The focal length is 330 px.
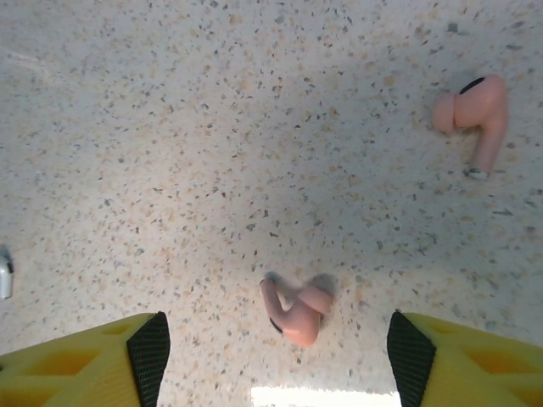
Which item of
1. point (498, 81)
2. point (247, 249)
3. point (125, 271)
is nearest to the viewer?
point (498, 81)

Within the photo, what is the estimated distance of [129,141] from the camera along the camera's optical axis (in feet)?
0.616

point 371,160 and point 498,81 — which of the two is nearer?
point 498,81

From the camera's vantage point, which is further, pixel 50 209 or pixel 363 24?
pixel 50 209

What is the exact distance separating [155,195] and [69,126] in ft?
0.290

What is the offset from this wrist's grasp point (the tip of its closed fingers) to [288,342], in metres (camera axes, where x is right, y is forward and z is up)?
(0.005, 0.049, -0.024)

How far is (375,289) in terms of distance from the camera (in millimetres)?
128

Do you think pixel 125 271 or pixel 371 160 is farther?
pixel 125 271

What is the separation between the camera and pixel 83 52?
208 mm

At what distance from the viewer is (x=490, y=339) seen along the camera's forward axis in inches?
2.81

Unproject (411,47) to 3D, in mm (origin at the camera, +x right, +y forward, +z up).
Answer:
(52, 125, 60)

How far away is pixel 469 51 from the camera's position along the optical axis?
0.381ft

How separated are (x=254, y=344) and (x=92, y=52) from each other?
0.196m

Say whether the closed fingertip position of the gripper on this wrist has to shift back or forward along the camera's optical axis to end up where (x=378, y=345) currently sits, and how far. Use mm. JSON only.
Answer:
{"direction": "forward", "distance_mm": 33}

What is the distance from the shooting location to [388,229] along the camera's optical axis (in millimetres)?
126

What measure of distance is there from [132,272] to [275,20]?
0.148 metres

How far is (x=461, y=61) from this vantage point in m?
0.117

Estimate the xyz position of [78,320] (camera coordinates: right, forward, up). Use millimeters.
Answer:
(-119, 202, -70)

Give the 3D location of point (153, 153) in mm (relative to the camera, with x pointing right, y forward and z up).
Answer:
(-64, 179, 29)

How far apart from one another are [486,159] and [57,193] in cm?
23.7

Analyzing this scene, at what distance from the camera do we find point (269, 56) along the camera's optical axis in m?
0.151

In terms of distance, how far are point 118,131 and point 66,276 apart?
0.099 m

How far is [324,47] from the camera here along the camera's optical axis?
0.458ft

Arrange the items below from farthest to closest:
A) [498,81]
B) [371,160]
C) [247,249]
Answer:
[247,249] > [371,160] > [498,81]

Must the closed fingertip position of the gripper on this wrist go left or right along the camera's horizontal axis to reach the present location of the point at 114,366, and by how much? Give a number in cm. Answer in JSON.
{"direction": "left", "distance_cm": 3.3}

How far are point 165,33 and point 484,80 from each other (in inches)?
6.15

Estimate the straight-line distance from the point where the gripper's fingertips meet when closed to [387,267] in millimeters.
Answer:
55
